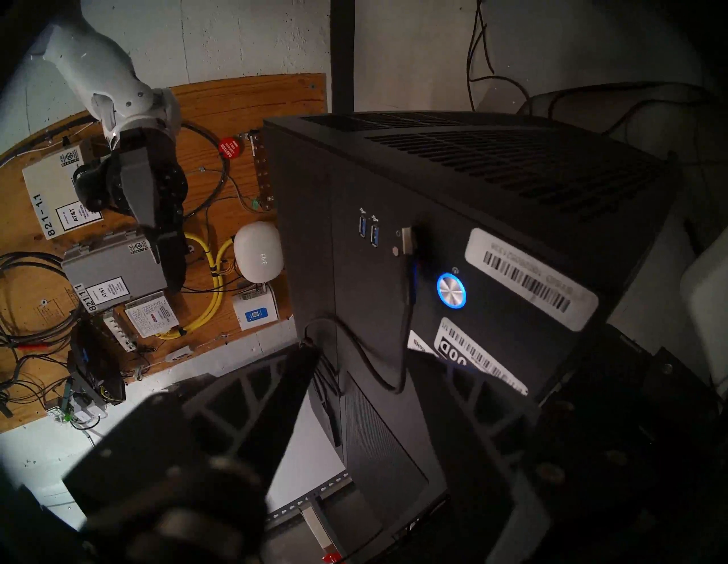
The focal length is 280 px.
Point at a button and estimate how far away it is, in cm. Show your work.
Pixel: (451, 290)
Edges: (442, 274), (460, 307)
Size in pixels = sqrt((460 - 442)^2 + (307 - 274)^2) = 38 px
Real size ≈ 1.8 cm
Depth = focal length * real size / size in pixels = 280 * 1.8 / 38 = 13.3 cm
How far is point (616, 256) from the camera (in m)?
0.08
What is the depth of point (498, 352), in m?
0.12
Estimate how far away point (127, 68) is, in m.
0.26
